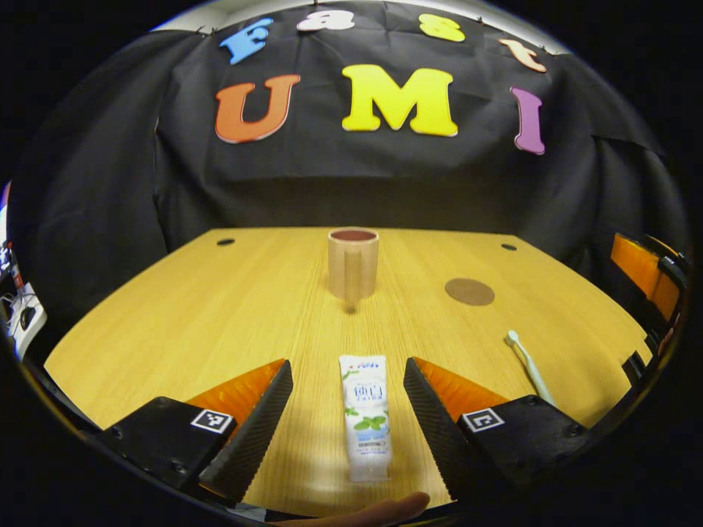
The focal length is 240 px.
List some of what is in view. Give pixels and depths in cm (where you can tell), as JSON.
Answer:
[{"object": "toothpaste", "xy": [366, 417]}, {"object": "coaster", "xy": [470, 290], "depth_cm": 36.6}, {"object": "tabletop", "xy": [194, 315], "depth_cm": 28.4}, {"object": "cup", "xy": [352, 263], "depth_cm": 30.5}, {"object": "toothbrush", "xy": [529, 362], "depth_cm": 18.9}]

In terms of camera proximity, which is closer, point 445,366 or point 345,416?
point 345,416

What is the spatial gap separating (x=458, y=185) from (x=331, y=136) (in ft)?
1.378

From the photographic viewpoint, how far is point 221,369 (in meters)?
0.201

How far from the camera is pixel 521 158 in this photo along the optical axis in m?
0.550

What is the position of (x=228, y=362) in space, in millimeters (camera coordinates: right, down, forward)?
(-136, 124, 212)

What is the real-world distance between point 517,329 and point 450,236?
46.0 centimetres

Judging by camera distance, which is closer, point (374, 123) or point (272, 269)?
point (272, 269)

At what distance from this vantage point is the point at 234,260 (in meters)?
0.480

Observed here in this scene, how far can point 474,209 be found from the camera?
668 mm

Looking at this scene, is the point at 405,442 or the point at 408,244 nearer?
the point at 405,442

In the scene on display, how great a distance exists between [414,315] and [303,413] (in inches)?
8.09

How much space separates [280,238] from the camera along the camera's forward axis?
61.5 centimetres

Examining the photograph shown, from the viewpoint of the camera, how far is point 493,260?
0.498m

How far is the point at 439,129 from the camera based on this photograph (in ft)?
1.862

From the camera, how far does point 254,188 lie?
636 mm

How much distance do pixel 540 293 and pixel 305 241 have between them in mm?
562

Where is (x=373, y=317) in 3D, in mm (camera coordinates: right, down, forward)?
(30, 82, 307)
